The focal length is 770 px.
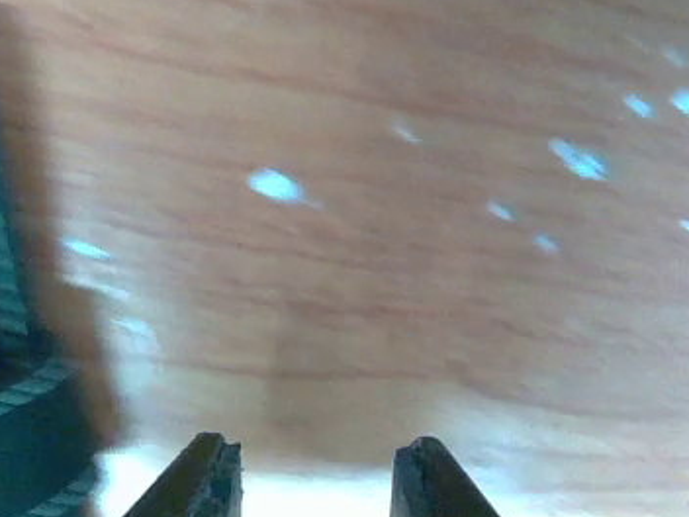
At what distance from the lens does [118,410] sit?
0.356 ft

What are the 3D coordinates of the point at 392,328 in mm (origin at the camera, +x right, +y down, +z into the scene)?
(7, 9, 107)

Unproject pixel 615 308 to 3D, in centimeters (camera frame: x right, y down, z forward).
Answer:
(3.7, 0.7, 10.8)

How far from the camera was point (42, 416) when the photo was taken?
0.10 m

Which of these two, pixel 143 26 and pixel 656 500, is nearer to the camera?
pixel 143 26

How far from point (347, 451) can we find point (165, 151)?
0.05 meters

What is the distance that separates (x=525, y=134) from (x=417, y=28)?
20 millimetres

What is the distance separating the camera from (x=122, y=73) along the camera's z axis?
0.316 feet

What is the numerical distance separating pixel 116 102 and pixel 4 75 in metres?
0.01

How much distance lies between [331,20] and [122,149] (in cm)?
3.2

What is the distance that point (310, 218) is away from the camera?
0.10 m

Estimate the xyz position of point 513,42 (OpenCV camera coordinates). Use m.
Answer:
(0.022, -0.028, 0.098)

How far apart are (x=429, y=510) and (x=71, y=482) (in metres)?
0.05

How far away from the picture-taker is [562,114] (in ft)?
0.33

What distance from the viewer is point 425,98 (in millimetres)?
99

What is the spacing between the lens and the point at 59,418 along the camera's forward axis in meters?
0.10

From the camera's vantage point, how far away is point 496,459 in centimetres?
11.3

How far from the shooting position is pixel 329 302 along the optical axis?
10.6cm

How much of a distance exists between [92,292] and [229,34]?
4.0 centimetres
